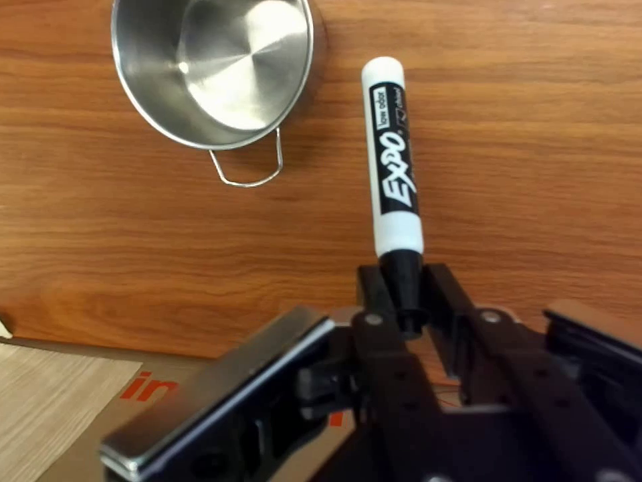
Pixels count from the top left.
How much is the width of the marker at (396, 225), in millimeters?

16 mm

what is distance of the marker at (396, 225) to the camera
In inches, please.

6.5 in

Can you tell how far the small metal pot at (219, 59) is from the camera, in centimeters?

28.8 cm

